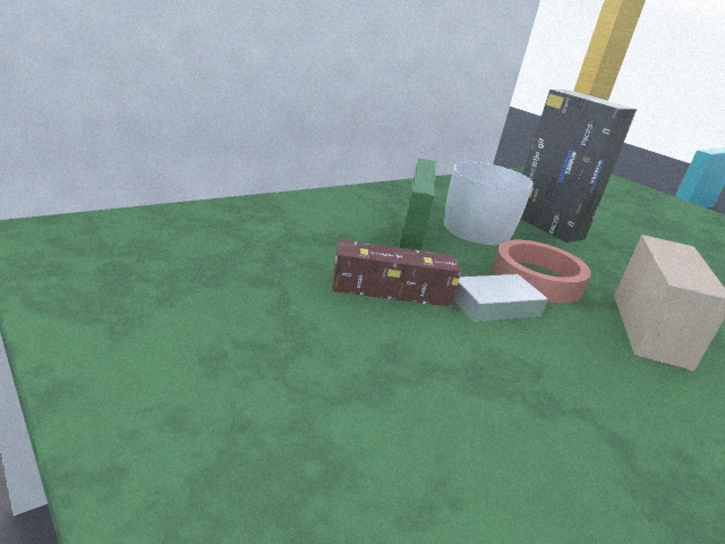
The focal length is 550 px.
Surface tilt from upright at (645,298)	0°
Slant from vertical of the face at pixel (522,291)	90°
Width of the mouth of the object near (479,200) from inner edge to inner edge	9.3 cm
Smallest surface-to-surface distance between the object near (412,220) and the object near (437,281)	2.9 cm
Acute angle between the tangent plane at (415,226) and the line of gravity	0°
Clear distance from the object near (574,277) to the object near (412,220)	8.3 cm
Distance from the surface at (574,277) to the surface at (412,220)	17.7 cm
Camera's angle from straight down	63°
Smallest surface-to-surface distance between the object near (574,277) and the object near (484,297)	0.5 cm
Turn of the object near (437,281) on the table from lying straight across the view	2°
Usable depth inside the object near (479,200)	7.0 cm
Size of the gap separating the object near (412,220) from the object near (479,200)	3.0 cm
